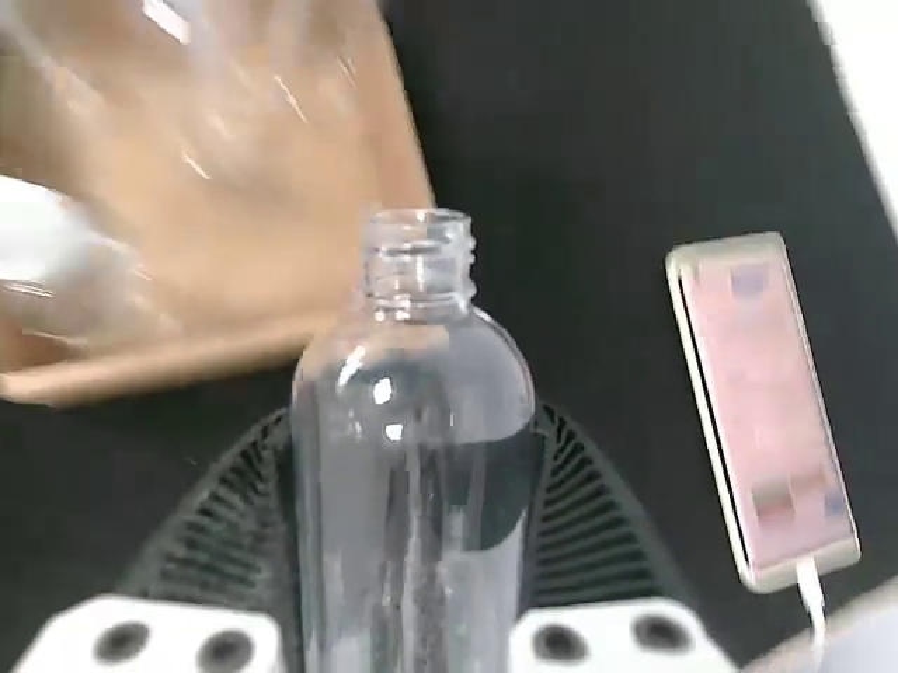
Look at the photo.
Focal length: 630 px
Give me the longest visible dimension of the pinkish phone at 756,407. 167 millimeters
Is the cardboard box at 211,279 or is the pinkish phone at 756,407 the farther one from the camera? the pinkish phone
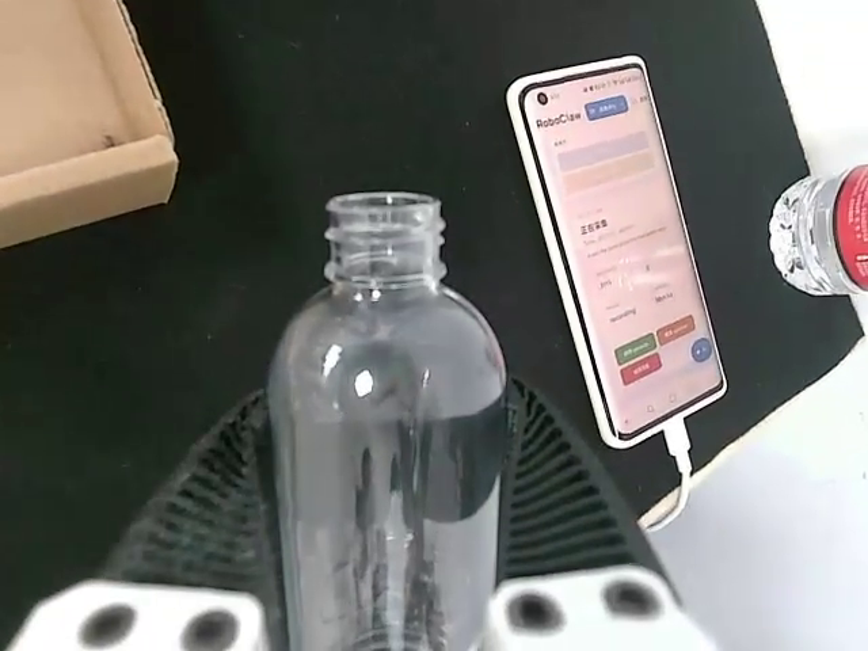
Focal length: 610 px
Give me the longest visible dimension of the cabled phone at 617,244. 161 millimeters
